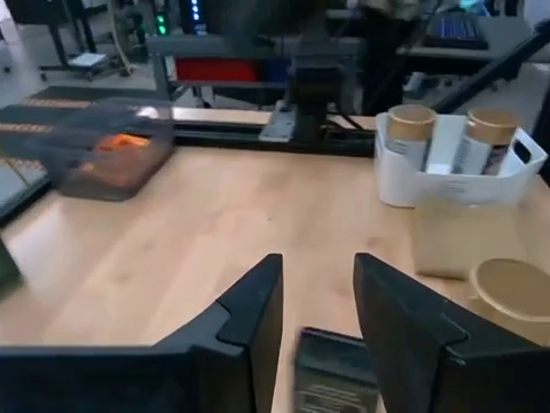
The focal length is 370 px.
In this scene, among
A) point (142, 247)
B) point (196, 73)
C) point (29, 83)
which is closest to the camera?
point (142, 247)

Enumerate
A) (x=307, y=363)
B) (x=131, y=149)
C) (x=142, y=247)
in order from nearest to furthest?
(x=307, y=363) < (x=142, y=247) < (x=131, y=149)

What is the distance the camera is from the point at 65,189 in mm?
533

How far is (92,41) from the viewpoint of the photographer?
176.55 inches

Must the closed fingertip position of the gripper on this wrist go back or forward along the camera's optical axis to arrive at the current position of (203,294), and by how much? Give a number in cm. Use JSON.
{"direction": "forward", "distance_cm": 27.2}

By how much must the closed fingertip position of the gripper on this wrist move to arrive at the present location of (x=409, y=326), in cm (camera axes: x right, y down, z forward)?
(1.3, 0.2, -4.2)

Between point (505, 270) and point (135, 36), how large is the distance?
5.070 meters

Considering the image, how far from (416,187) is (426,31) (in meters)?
0.752

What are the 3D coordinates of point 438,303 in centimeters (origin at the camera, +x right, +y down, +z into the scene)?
(3.2, 1.9, 7.1)

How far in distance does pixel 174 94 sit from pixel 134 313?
2398 mm

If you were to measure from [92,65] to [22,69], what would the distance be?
3.404ft

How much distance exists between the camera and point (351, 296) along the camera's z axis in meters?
0.375

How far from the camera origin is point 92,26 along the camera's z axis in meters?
4.457

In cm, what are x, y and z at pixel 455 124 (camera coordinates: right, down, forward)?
(26.8, -12.2, 54.8)

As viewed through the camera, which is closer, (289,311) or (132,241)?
(289,311)

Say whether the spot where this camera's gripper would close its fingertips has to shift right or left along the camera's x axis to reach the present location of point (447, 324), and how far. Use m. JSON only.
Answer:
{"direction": "right", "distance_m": 0.019}

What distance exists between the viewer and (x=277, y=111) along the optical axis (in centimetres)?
73.4

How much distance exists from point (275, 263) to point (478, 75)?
541 mm

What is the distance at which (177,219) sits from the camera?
48.9 centimetres

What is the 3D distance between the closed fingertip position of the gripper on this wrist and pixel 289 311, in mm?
265

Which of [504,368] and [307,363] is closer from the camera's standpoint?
[504,368]

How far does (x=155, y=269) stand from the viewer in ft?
1.358

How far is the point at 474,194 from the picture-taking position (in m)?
0.464

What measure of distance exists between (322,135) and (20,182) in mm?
2278

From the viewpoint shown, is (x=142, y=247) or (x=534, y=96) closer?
(x=142, y=247)

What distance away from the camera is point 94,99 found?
351.1cm

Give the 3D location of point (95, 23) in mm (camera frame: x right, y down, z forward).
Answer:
(-2152, -2194, 4464)
